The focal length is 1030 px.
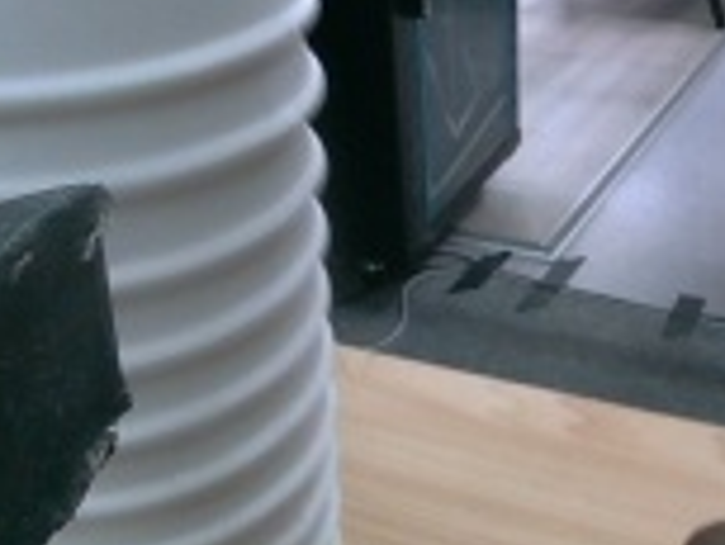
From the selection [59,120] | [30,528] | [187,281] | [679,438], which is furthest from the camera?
[679,438]

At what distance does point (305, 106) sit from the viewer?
7.28 inches

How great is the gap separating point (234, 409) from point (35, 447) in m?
0.122

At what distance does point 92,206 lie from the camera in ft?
0.273

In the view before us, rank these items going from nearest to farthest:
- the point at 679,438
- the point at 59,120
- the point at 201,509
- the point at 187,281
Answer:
the point at 59,120, the point at 187,281, the point at 201,509, the point at 679,438

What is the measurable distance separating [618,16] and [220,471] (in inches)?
133.48

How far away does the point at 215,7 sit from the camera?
0.164m

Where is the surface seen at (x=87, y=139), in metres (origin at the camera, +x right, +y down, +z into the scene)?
(-0.040, -0.020, 0.162)

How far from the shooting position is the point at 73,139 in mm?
162

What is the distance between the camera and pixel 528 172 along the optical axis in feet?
7.608

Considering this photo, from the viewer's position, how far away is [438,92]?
1856 mm

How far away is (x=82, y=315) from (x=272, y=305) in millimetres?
112

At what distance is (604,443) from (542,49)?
2.735 meters

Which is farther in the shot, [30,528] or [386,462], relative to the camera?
[386,462]

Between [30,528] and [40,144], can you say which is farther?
[40,144]

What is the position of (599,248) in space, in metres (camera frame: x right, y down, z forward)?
(0.469, -0.046, 1.993)

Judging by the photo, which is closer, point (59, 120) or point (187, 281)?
point (59, 120)

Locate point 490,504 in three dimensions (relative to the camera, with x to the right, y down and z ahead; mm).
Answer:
(59, 103, 468)

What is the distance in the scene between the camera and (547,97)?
107.50 inches

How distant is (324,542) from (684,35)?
3186 mm

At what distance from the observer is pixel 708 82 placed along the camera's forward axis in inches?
108.59

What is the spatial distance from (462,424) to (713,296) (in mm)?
1420

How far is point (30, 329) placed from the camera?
0.245ft
